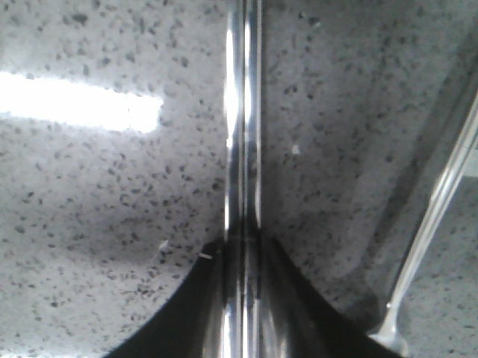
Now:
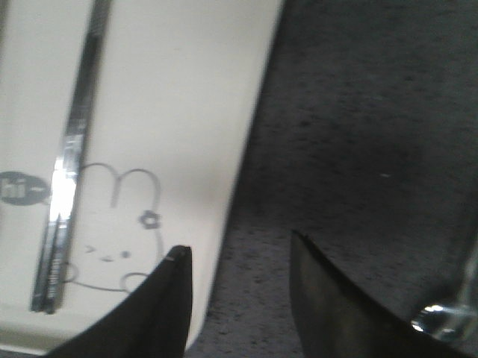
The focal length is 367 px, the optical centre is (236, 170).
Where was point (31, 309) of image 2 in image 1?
out of view
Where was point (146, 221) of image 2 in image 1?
out of view
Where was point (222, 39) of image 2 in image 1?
out of view
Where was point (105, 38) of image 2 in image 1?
out of view
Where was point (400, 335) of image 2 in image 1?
on the gripper
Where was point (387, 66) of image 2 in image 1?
out of view
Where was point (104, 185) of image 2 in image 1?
out of view
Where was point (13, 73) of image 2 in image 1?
out of view
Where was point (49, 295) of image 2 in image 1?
out of view
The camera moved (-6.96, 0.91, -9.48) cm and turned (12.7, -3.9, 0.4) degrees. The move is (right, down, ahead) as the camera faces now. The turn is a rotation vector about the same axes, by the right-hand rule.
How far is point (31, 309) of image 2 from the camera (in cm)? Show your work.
In image 1: out of view, so can't triangulate
Estimated depth ≈ 20.6 cm
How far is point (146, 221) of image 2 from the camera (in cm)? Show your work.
In image 1: out of view, so can't triangulate
Estimated depth ≈ 20.2 cm
